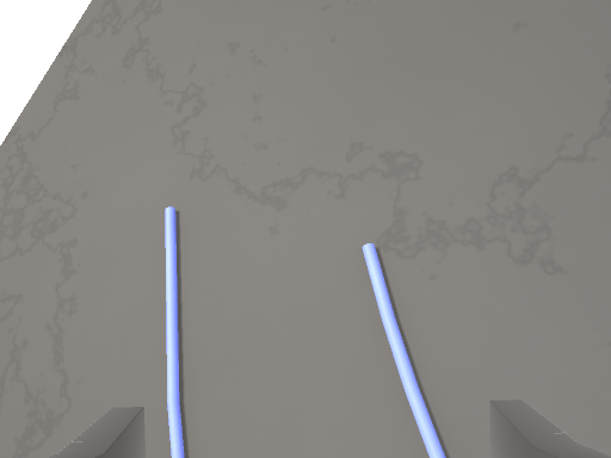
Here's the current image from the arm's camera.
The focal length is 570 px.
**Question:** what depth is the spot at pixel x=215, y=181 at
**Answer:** I'd say 10.9 inches.

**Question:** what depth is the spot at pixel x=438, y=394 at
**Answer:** I'd say 7.9 inches.

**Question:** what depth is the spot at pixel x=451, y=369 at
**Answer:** I'd say 8.0 inches.

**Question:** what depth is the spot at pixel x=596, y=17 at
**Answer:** I'd say 9.1 inches.

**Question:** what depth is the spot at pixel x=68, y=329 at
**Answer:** I'd say 10.9 inches.

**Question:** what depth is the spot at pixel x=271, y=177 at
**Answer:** I'd say 10.4 inches.

